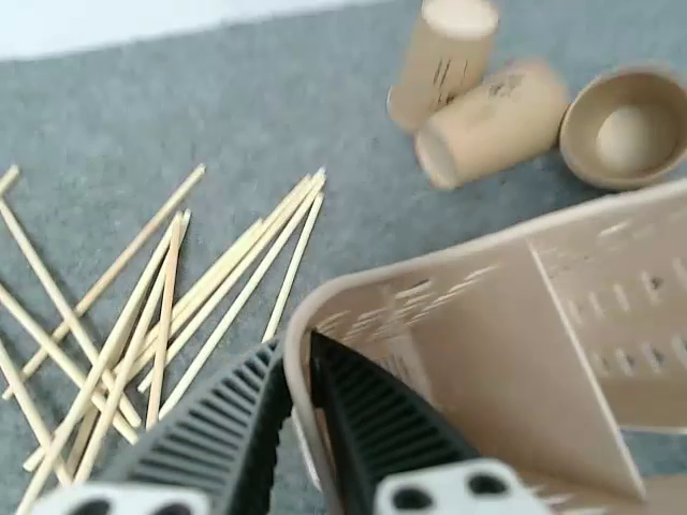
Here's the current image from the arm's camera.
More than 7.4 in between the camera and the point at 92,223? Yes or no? yes
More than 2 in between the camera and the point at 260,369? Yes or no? yes
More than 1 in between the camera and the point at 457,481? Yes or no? yes
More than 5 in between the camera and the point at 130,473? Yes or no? no
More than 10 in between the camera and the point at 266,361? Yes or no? no
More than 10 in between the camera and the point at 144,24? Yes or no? yes
